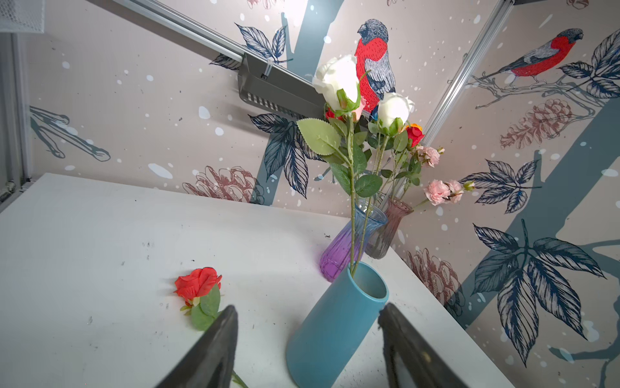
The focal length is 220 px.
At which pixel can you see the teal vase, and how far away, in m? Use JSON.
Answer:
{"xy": [338, 322], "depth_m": 0.321}

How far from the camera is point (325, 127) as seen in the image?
25.6 cm

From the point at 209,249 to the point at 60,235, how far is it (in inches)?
10.49

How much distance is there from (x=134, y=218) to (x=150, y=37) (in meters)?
0.393

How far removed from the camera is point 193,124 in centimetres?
61.9

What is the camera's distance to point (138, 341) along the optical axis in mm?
332

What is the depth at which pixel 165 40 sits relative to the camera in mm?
512

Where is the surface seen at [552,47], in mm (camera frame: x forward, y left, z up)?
(655, -737, 399)

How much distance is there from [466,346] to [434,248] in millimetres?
315

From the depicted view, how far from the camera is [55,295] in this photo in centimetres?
33.8

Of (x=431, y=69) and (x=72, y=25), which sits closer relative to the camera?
(x=72, y=25)

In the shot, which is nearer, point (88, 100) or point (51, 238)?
point (51, 238)

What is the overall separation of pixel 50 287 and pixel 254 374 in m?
0.348

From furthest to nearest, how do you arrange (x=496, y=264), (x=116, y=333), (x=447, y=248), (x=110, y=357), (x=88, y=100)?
(x=447, y=248) > (x=496, y=264) > (x=88, y=100) > (x=116, y=333) > (x=110, y=357)

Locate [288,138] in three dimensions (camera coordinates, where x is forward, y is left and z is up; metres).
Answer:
(0.757, 0.071, 0.164)

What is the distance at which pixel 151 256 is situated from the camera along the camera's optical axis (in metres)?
0.457

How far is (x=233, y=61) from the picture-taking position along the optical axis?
58.7 cm

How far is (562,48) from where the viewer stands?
63.6 cm
